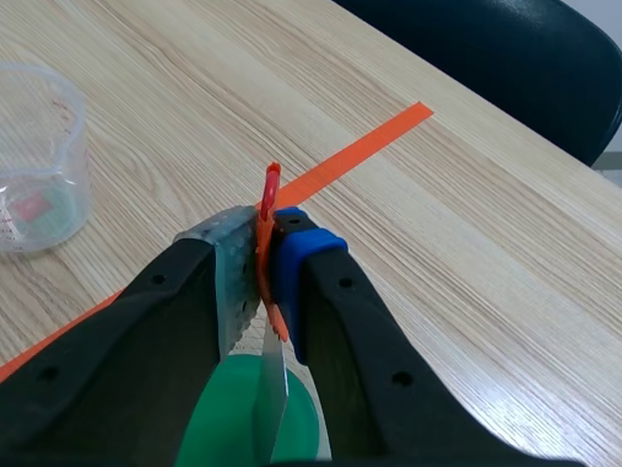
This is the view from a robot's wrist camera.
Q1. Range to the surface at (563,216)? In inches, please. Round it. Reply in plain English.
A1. The surface at (563,216) is at a depth of 15 in.

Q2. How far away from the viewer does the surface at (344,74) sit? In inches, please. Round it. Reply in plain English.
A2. The camera sees the surface at (344,74) at a depth of 18 in.

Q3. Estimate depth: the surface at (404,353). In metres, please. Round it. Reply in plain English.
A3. The surface at (404,353) lies at roughly 0.07 m from the camera.

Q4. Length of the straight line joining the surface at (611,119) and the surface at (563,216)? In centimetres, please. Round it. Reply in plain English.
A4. A string stretched from the surface at (611,119) to the surface at (563,216) would measure 12 cm.

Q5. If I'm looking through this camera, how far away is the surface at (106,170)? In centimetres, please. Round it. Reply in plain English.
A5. From the lens, the surface at (106,170) is about 35 cm away.

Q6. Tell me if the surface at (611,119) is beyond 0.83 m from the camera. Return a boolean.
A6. False

